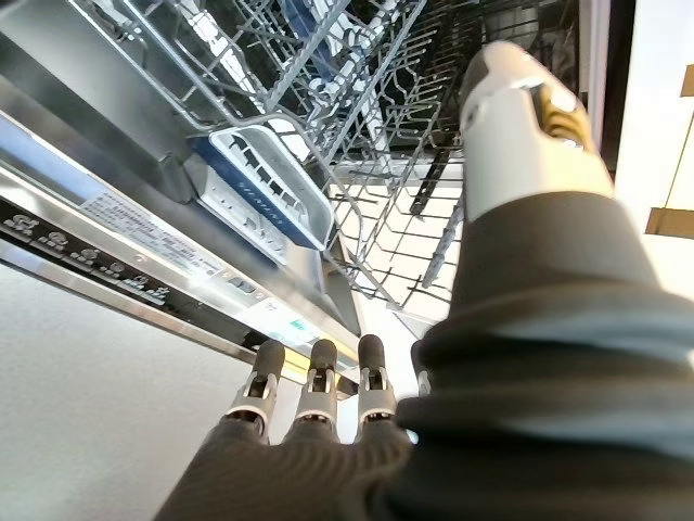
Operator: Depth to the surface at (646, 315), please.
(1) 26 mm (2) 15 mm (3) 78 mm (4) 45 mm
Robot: (4)
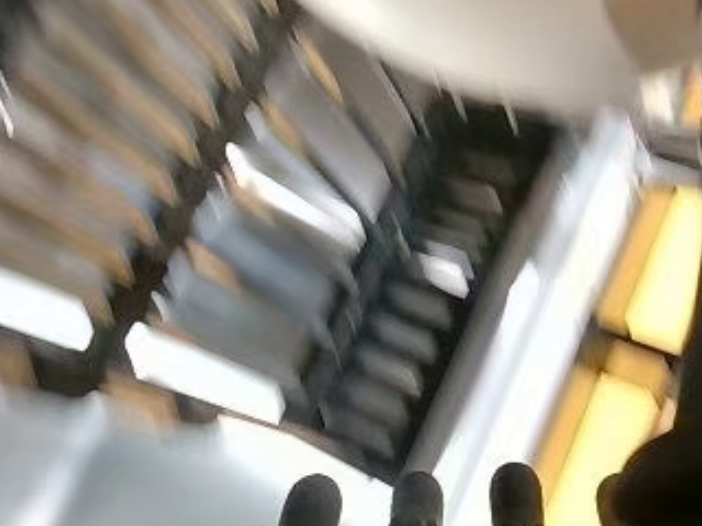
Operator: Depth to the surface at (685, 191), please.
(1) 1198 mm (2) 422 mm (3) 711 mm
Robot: (2)
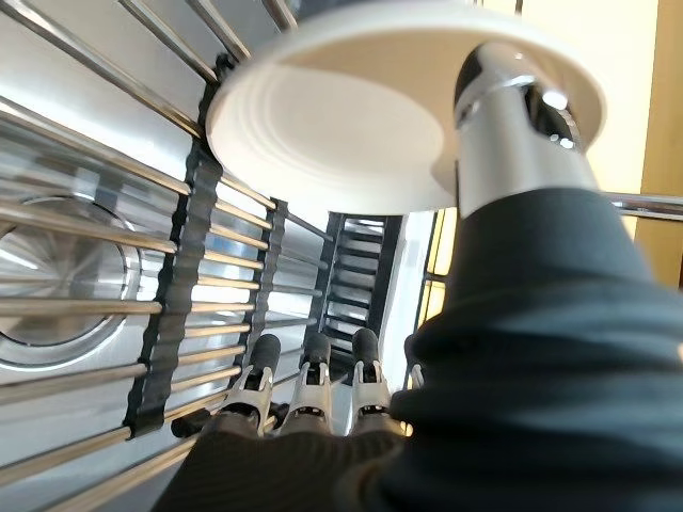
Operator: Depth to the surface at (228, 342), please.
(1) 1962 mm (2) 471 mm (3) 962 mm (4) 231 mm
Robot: (4)
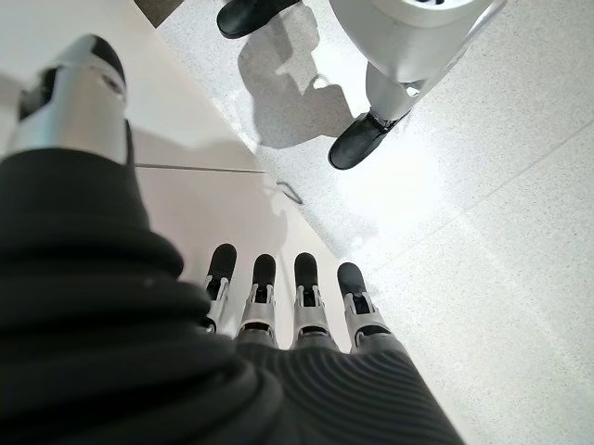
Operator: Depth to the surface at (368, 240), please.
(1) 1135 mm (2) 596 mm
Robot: (2)
